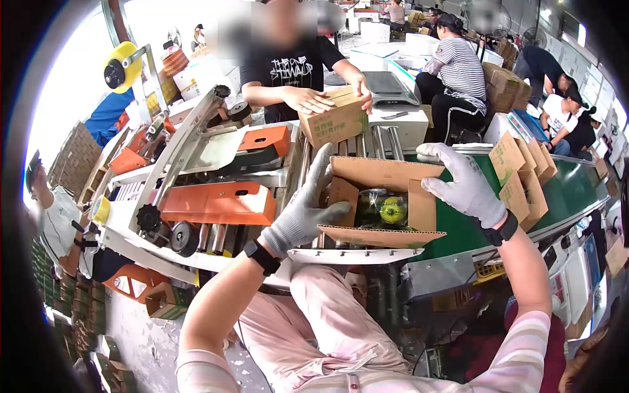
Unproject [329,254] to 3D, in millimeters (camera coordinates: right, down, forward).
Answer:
(-2, 115, 428)

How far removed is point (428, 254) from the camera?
1.746ft

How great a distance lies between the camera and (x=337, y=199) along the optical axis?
1.104 ft

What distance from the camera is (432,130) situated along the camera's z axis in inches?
43.38

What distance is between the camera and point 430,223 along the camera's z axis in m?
0.28

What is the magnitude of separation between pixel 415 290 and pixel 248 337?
19.28 inches

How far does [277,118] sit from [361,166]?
2.310 feet

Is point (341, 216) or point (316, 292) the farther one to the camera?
point (316, 292)

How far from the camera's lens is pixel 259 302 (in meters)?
0.54

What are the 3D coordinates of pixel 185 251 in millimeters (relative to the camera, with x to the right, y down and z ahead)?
(-312, 106, 343)

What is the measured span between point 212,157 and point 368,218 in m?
0.39

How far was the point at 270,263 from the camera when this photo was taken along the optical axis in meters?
0.29

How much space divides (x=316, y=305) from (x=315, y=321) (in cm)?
4.8

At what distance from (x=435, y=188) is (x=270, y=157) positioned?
475 mm

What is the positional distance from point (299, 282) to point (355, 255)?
6.77 inches

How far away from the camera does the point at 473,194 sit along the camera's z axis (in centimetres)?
23.3

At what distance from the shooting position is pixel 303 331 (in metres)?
0.56

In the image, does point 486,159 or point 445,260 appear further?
point 486,159

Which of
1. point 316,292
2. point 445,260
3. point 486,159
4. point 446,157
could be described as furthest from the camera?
point 486,159

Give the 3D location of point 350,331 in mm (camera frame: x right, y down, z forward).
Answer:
(48, 310, 408)

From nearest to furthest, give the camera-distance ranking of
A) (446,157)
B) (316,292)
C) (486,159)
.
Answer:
(446,157), (316,292), (486,159)

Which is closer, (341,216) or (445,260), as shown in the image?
(341,216)

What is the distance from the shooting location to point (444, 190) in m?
0.27
